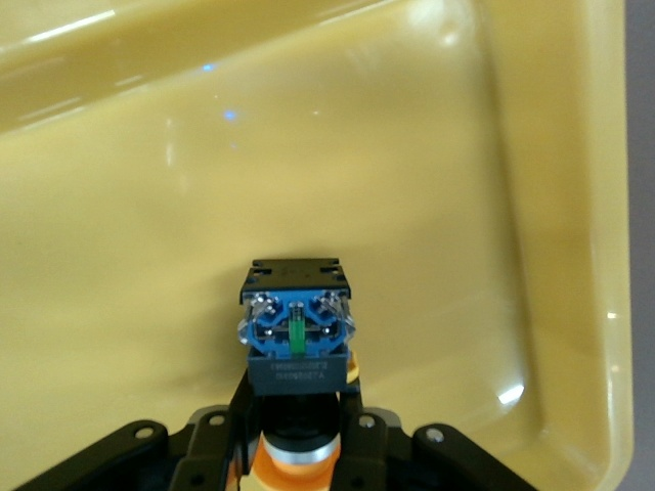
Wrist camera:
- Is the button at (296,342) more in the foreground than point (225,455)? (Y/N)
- N
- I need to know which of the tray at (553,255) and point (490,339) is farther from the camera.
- point (490,339)
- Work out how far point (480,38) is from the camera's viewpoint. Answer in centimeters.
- 13.7 centimeters
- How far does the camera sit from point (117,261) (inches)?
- 5.5 inches
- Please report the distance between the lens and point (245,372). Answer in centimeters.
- 14.9 centimeters
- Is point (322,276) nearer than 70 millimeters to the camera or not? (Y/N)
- N
